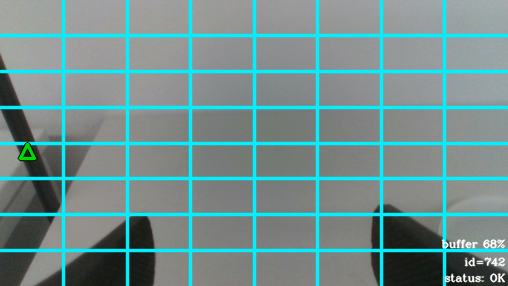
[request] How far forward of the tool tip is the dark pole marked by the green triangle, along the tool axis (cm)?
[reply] 28.5 cm
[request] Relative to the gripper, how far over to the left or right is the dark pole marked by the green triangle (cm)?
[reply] Left by 26.3 cm
